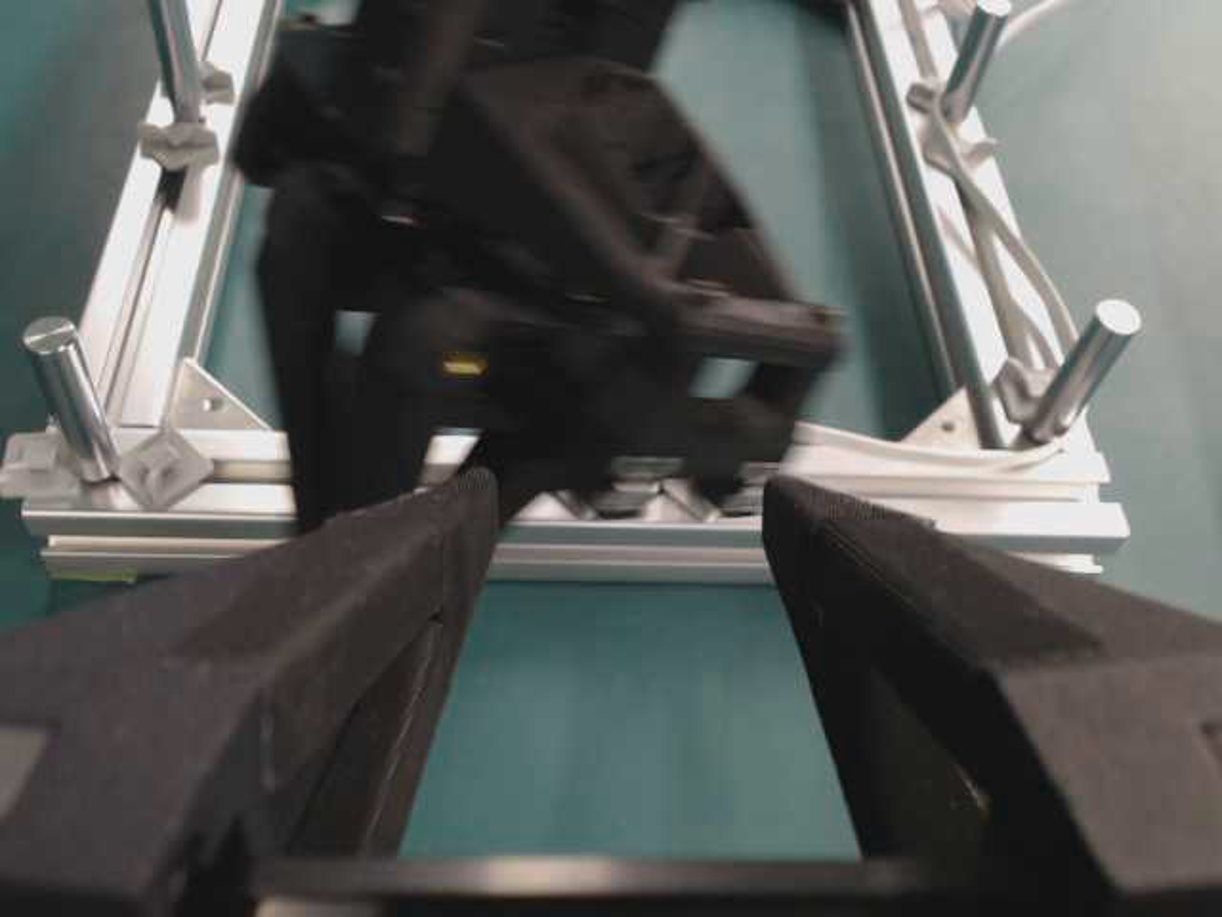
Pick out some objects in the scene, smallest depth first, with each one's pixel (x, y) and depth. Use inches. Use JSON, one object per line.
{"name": "metal cylindrical peg", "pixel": [56, 354], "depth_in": 11.3}
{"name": "metal cylindrical peg", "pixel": [1116, 323], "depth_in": 12.6}
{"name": "white cable", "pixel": [980, 459], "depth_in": 13.9}
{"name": "aluminum profile frame", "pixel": [151, 304], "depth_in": 14.7}
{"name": "metal cylindrical peg", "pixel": [182, 77], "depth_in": 15.9}
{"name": "metal cylindrical peg", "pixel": [963, 81], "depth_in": 16.9}
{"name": "white cable", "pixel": [955, 163], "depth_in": 17.2}

